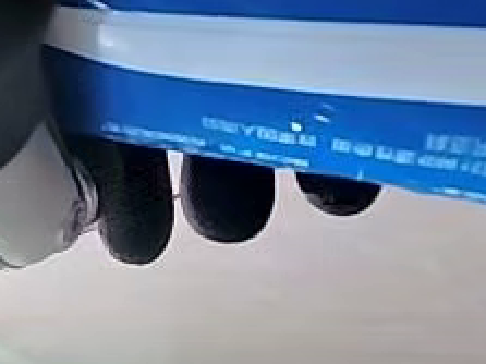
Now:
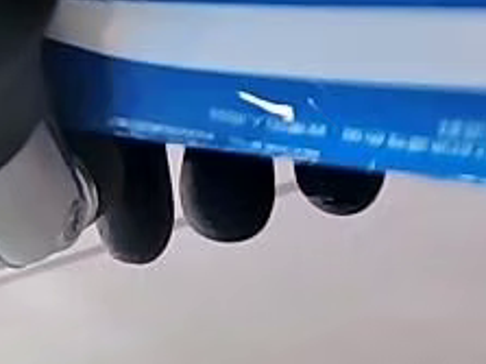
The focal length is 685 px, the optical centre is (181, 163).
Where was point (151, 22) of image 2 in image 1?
moved
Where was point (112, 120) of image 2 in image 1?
on the gripper
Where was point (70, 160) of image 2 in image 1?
on the gripper
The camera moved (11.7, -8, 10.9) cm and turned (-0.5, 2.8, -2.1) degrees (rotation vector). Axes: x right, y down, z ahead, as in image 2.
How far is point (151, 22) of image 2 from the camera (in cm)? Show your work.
Match in image 1: it moved, so can't triangulate
Depth ≈ 9.2 cm
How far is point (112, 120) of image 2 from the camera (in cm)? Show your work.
Match in image 1: it moves with the camera, so can't triangulate
Depth ≈ 10.0 cm
